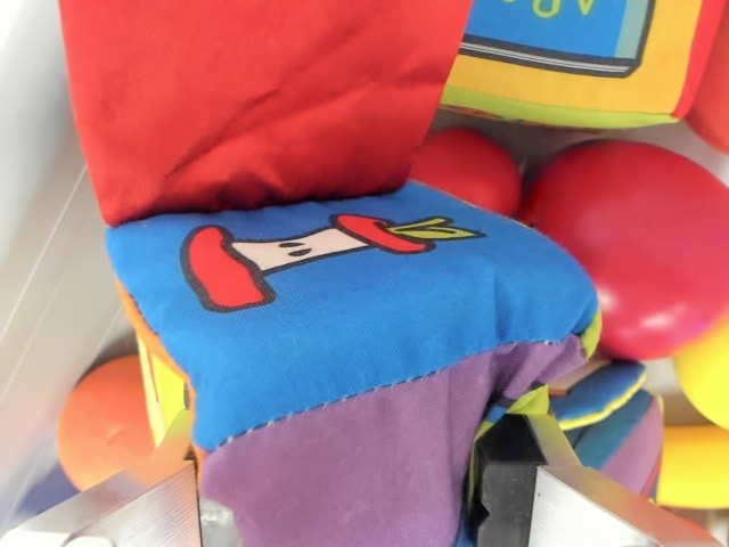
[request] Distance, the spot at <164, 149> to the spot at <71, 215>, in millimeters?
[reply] 66 mm.
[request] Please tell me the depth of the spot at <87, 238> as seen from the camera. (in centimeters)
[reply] 16.3 cm.
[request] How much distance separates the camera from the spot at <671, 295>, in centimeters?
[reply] 18.0 cm.
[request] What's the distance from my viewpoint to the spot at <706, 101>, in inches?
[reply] 7.7 in.
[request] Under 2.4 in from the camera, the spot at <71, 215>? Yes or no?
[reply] No.
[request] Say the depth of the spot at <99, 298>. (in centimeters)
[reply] 20.2 cm.
